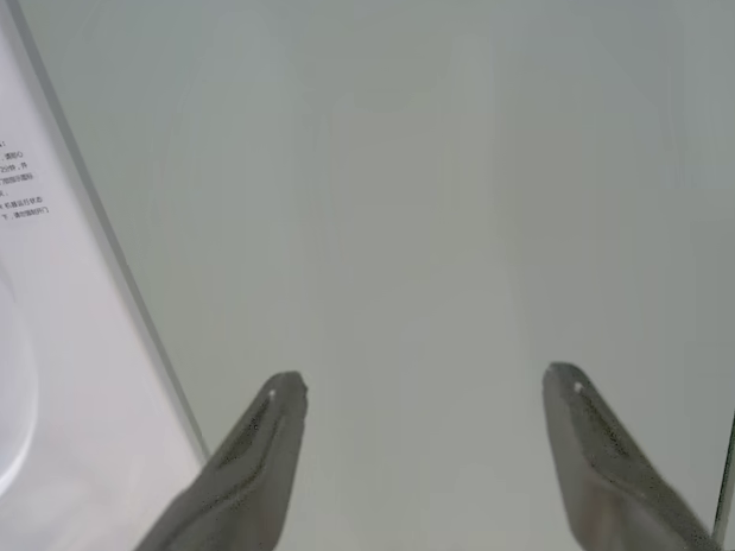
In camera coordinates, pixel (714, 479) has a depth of 45.7 centimeters.
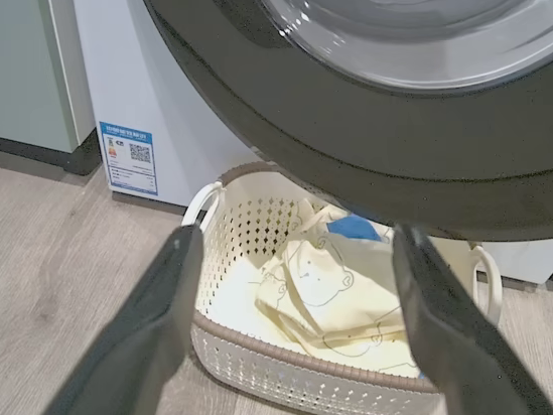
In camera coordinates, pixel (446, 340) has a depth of 7.4 centimeters.
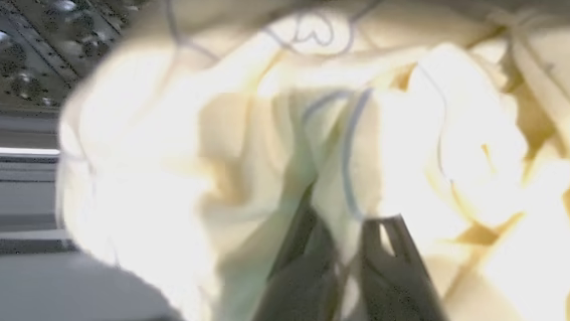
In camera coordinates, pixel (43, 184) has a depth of 17.9 centimeters.
